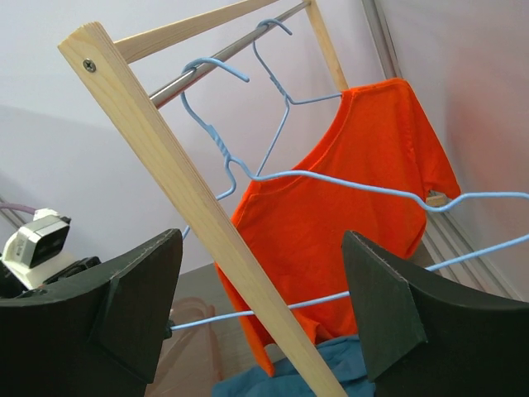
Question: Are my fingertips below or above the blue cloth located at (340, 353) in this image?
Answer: above

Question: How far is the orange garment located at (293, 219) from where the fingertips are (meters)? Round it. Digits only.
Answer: 0.30

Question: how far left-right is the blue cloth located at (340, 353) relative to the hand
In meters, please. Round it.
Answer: right 0.12

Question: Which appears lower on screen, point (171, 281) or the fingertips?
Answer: point (171, 281)

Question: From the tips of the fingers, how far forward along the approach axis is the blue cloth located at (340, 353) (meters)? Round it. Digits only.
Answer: 0.05

